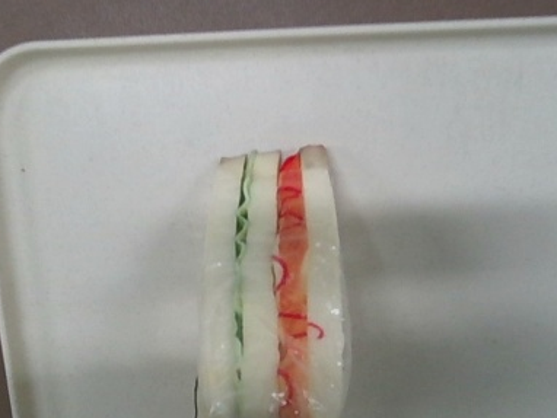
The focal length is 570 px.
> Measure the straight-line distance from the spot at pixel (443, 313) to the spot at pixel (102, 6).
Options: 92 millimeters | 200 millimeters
200 millimeters
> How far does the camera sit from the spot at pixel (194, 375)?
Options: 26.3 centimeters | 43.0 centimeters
26.3 centimeters
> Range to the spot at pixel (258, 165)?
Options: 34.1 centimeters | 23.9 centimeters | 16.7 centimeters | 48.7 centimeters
23.9 centimeters
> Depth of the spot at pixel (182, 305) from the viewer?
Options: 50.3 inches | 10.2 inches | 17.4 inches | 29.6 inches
10.2 inches
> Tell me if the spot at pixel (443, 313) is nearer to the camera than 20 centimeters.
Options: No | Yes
No
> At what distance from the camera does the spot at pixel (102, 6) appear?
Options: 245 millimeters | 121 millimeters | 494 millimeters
245 millimeters
